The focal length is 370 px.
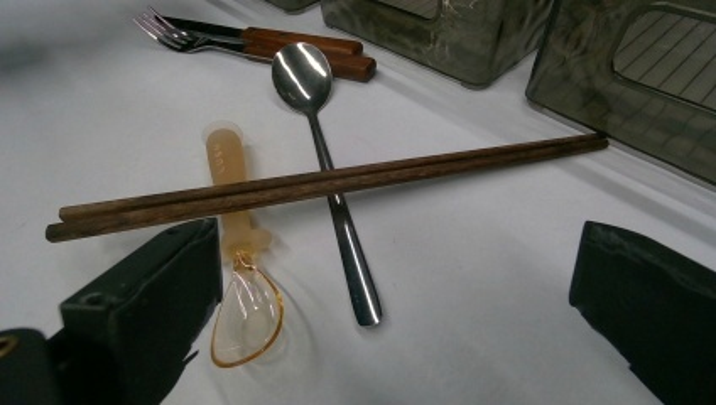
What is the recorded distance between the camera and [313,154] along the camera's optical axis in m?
0.194

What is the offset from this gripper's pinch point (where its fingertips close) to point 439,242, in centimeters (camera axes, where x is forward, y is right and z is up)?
(4.1, 2.5, -1.0)

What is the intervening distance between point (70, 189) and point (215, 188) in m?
0.103

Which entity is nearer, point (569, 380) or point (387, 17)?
point (569, 380)

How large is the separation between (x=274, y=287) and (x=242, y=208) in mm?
36

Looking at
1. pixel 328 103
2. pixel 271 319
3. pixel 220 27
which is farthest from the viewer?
pixel 220 27

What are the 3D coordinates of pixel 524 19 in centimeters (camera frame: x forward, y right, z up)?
(20.2, 9.2, 10.2)

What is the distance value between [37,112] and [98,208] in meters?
0.165

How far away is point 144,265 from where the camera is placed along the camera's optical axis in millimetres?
64

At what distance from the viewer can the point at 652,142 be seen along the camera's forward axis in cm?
16.4

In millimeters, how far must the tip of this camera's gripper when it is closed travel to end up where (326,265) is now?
48

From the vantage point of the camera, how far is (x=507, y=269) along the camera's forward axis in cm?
14.2

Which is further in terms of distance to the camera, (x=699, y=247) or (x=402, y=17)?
(x=402, y=17)

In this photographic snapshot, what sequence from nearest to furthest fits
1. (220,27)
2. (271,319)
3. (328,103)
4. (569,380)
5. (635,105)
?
(569,380) → (271,319) → (635,105) → (328,103) → (220,27)

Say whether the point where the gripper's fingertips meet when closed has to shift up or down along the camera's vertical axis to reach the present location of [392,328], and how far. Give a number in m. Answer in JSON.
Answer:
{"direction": "down", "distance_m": 0.039}

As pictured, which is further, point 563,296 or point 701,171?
point 701,171

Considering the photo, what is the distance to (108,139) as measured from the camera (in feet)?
0.724

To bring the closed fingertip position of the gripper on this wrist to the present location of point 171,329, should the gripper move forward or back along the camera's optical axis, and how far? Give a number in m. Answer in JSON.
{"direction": "back", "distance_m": 0.045}

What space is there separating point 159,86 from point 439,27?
0.190m

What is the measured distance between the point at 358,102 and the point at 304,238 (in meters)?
0.098

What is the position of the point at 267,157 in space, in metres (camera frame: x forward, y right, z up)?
(0.195, -0.048, 0.024)

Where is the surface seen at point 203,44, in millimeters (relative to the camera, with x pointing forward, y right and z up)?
(278, -117, 120)

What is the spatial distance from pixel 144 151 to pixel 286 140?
0.084m

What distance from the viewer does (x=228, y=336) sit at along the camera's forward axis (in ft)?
0.444

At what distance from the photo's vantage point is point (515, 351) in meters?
0.123

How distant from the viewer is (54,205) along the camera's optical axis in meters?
0.190

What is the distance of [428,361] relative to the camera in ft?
0.407
